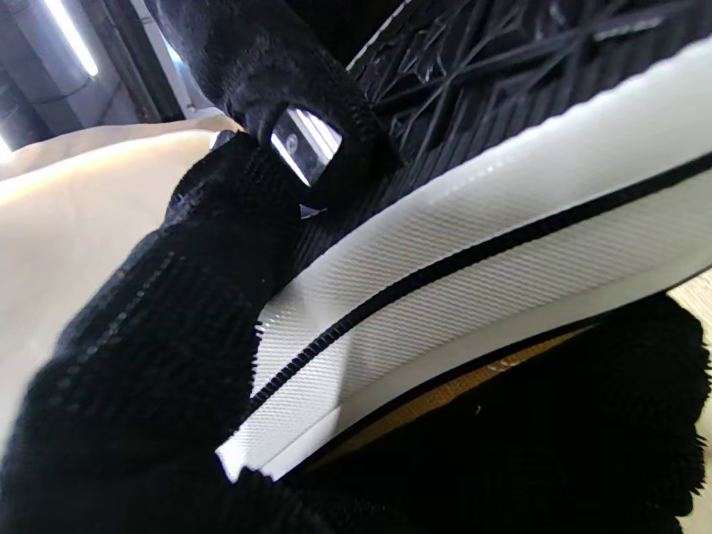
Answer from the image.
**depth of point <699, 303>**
about 223 mm

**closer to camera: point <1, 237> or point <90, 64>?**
point <1, 237>

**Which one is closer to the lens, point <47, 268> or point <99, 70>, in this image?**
point <47, 268>

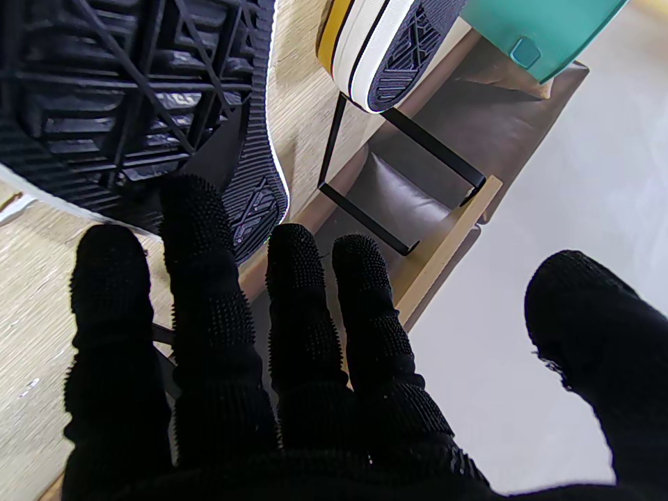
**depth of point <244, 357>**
about 86 mm

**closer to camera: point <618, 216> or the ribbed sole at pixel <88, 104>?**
the ribbed sole at pixel <88, 104>

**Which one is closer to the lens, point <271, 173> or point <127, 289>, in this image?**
point <127, 289>

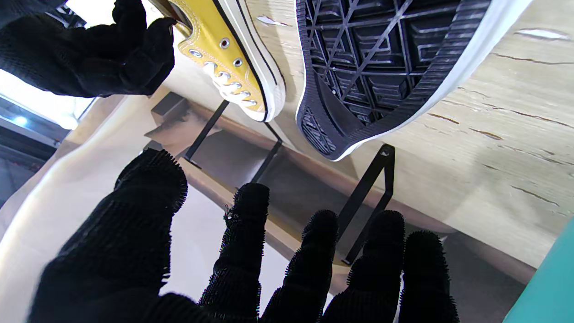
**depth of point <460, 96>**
about 171 mm

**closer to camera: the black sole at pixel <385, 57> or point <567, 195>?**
the black sole at pixel <385, 57>

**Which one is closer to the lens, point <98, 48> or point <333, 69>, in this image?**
point <333, 69>

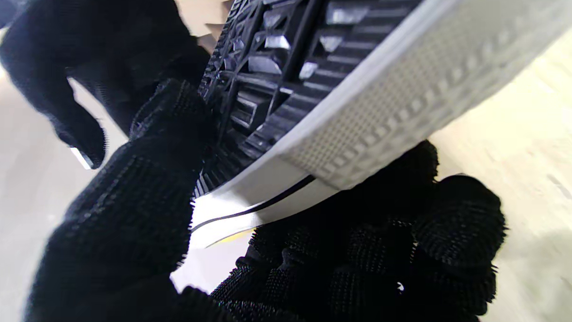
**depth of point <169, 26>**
about 183 mm

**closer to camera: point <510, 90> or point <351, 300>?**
point <351, 300>

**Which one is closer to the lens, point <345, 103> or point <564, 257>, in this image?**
point <345, 103>

